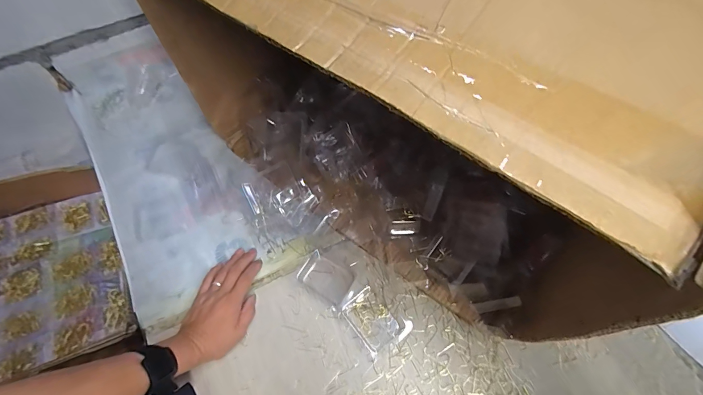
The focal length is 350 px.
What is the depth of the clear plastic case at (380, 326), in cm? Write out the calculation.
Edges: (353, 290), (393, 345)
True size ≈ 9.7 cm
Size in pixels = √((393 − 353)² + (345 − 290)²) = 68 px
Depth = focal length × true size / size in pixels = 350 × 9.7 / 68 = 49.9 cm
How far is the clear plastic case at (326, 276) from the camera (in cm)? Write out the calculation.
Edges: (304, 263), (349, 293)
True size ≈ 8.1 cm
Size in pixels = √((349 − 304)² + (293 − 263)²) = 54 px
Depth = focal length × true size / size in pixels = 350 × 8.1 / 54 = 52.5 cm
